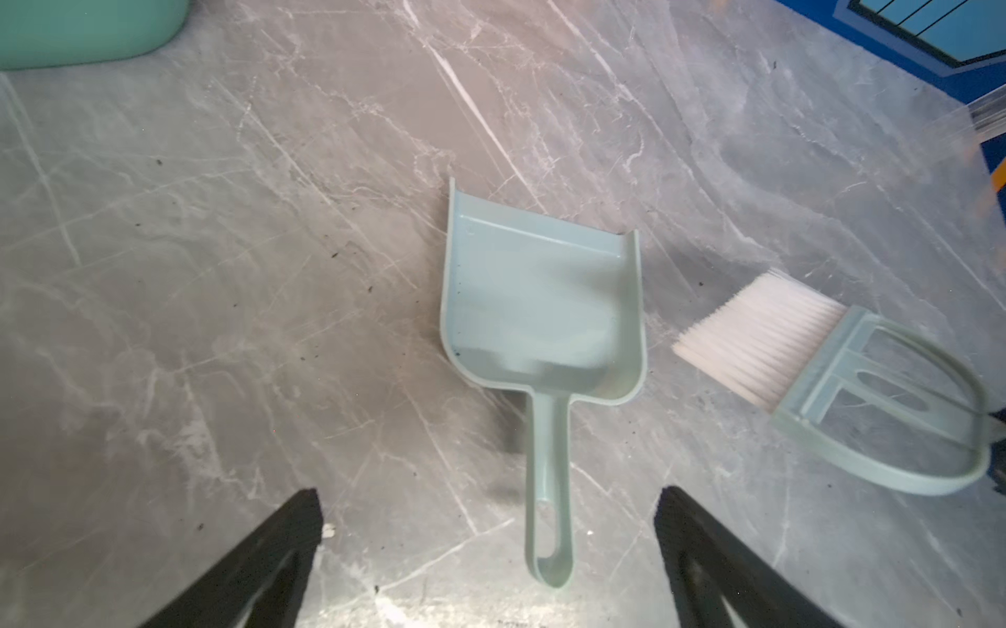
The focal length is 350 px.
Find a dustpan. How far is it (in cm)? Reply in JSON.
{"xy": [538, 304], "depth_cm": 21.8}
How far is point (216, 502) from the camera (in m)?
0.15
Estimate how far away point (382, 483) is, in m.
0.17
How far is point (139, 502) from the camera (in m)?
0.14
